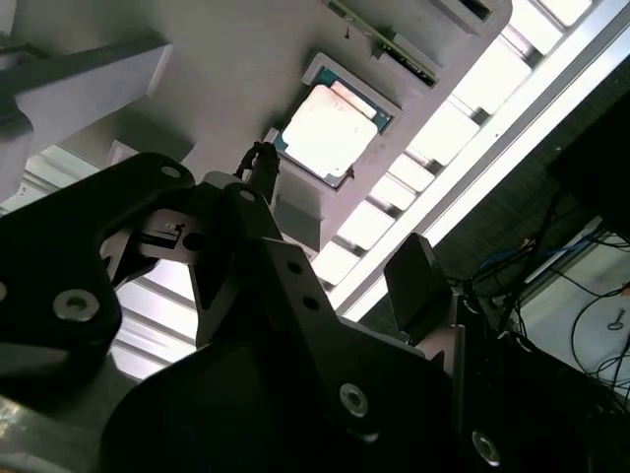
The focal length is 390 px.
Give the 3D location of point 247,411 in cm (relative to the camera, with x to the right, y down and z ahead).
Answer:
(-1.1, 2.9, 6.3)

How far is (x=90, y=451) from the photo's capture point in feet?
0.179

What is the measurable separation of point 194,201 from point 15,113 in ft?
0.169

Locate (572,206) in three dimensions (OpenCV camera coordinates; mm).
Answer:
(788, -82, 1177)

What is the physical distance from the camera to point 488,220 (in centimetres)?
122.9

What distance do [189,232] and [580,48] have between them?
232 millimetres

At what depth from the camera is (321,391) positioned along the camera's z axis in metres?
0.065

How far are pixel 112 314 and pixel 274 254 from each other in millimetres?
37

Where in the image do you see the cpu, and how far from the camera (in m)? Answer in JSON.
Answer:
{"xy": [327, 131], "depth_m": 0.216}

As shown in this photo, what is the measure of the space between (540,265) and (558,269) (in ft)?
0.580

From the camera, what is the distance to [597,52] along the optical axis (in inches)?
8.36

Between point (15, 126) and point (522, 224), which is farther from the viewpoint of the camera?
point (522, 224)

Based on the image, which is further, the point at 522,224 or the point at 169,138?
the point at 522,224

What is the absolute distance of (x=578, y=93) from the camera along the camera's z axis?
223 millimetres

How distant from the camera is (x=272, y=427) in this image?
0.063 m

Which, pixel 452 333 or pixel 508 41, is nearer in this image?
pixel 452 333

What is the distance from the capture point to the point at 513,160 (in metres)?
0.246

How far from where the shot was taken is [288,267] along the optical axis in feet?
0.302
